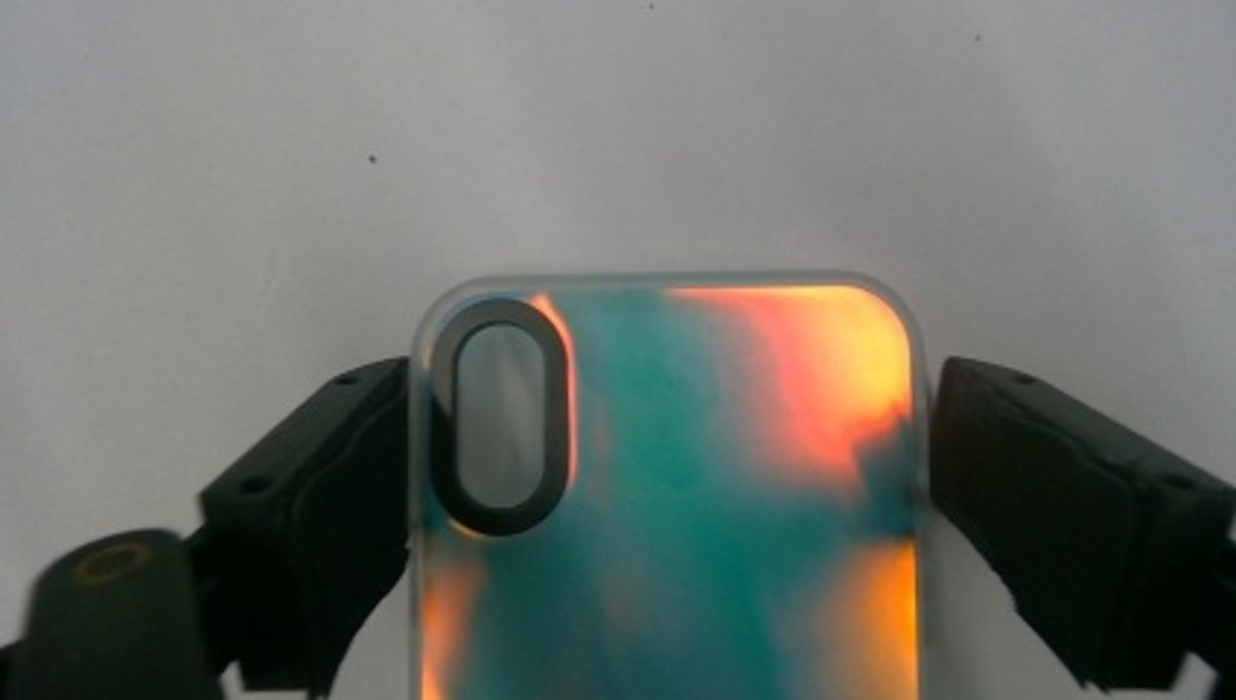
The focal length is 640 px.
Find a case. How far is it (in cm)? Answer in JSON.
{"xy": [692, 573], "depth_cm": 8.0}
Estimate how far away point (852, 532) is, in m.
0.081
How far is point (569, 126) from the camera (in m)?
0.104
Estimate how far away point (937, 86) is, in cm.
10.3
